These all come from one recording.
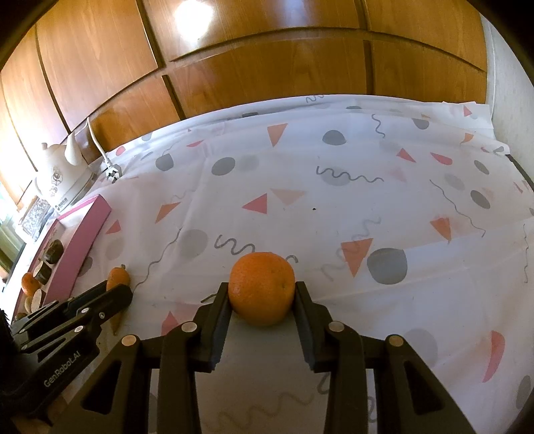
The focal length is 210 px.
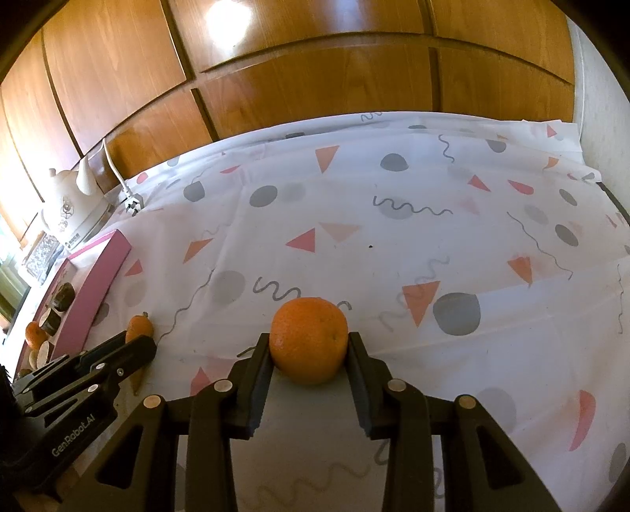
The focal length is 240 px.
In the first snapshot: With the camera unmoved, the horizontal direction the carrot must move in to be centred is right.
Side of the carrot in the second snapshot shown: left.
